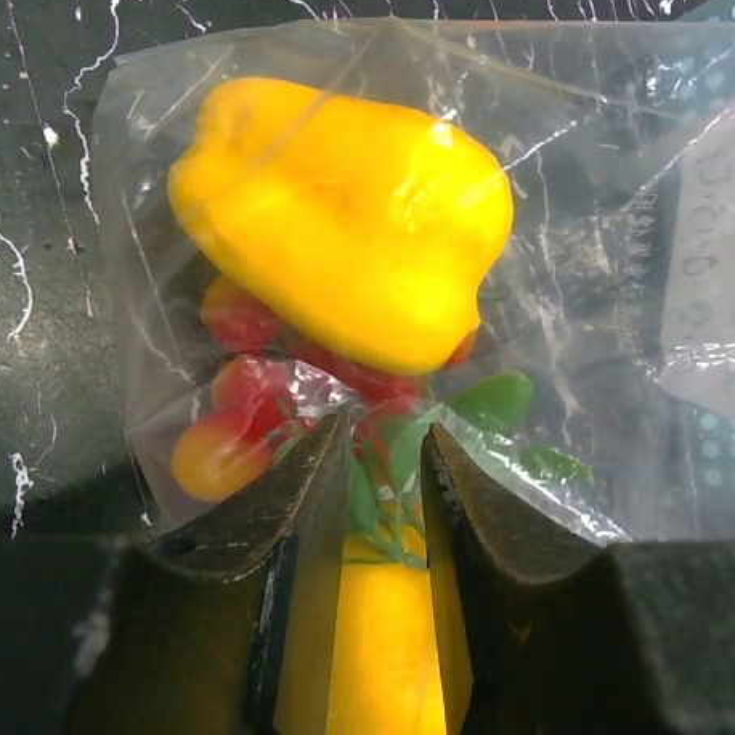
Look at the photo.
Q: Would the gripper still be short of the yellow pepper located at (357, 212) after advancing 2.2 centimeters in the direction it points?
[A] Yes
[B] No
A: A
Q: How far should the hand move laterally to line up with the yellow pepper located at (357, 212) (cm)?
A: left by 0.7 centimeters
